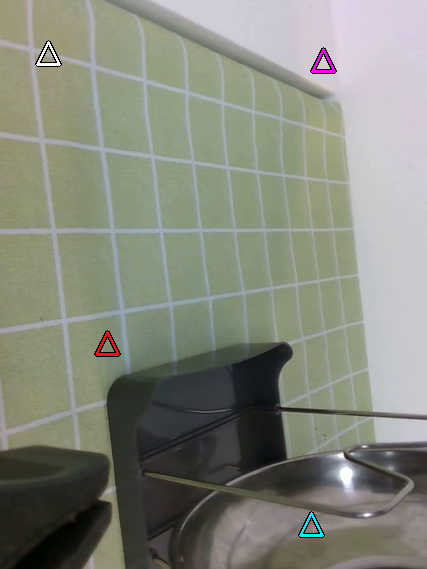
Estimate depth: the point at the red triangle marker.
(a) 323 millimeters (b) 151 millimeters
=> (a) 323 millimeters
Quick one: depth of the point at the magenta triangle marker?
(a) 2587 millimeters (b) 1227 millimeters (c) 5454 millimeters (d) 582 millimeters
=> (d) 582 millimeters
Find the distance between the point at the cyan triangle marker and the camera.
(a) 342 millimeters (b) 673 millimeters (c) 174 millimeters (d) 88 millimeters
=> (a) 342 millimeters
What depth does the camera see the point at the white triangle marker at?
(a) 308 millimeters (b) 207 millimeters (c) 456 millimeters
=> (a) 308 millimeters
